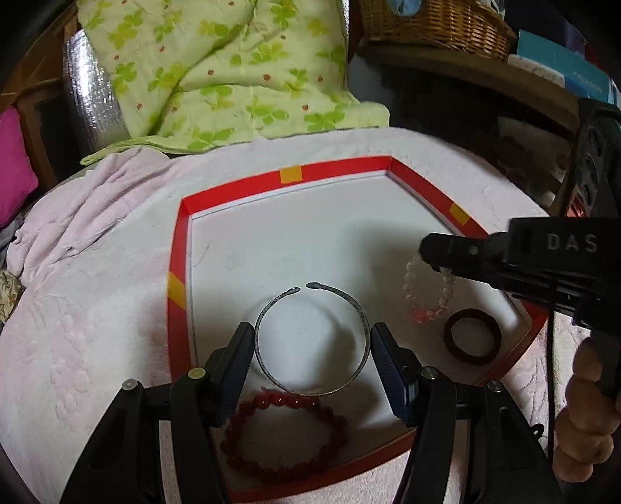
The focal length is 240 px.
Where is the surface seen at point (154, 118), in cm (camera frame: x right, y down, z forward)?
(-45.2, -43.0, 48.1)

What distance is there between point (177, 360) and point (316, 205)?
19.3 cm

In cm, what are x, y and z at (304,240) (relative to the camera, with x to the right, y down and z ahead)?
(-0.5, -2.2, 20.8)

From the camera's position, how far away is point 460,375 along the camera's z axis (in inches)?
4.85

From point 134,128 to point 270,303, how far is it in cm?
70.7

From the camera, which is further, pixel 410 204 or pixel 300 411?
pixel 410 204

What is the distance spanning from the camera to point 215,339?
147 mm

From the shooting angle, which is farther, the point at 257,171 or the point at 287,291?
the point at 257,171

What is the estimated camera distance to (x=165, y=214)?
0.273 m

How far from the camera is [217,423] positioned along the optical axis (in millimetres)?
63

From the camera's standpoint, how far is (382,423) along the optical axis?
0.359 feet

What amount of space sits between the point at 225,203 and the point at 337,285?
159 mm

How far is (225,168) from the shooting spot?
345 mm

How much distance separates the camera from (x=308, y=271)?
184 millimetres

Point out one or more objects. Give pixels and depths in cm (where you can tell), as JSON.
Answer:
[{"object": "pale pink textured cloth", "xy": [77, 310]}, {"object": "pale pink bead bracelet", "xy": [411, 294]}, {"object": "thin silver bangle", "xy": [351, 302]}, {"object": "red-rimmed tray", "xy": [334, 172], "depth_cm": 27.1}, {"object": "dark brown ring bangle", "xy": [472, 336]}, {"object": "red bead bracelet", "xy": [248, 461]}]

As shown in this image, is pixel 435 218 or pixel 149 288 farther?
pixel 435 218

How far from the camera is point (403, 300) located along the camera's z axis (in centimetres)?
16.4

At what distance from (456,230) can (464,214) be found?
21 mm
